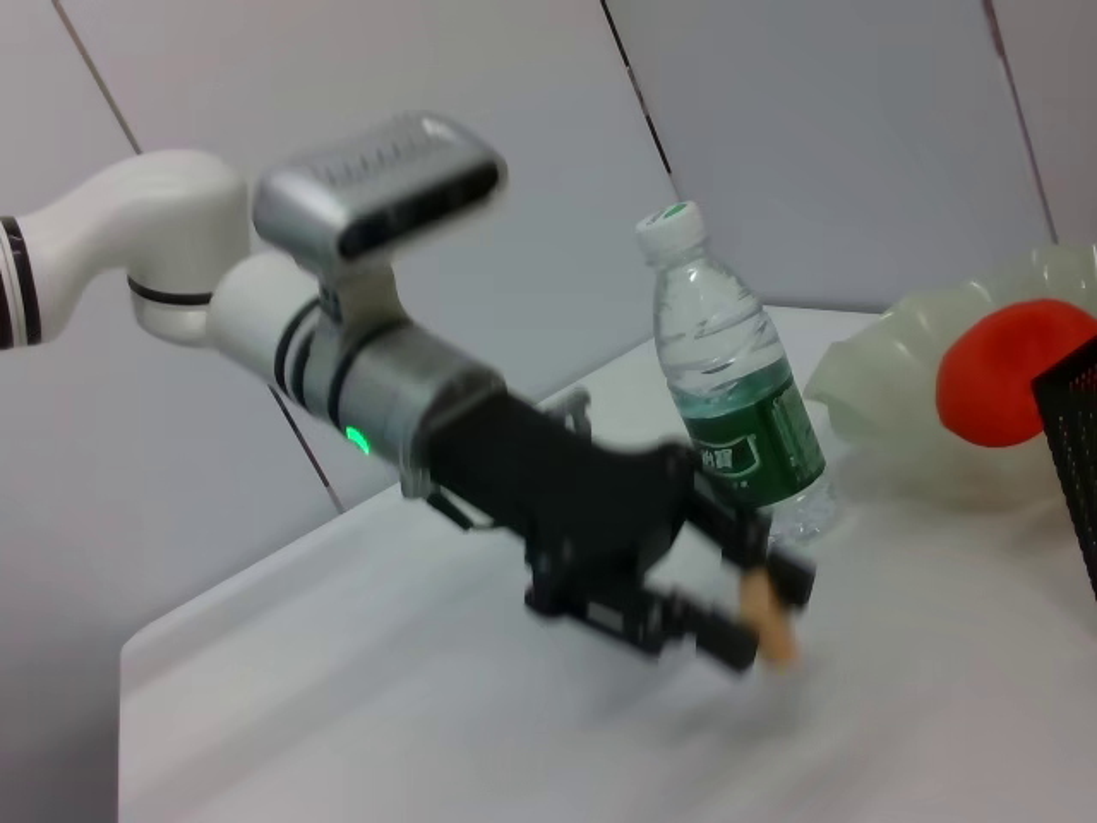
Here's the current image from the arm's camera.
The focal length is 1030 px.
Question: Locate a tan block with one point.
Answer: (767, 611)

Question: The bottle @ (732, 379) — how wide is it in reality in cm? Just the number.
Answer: 5.9

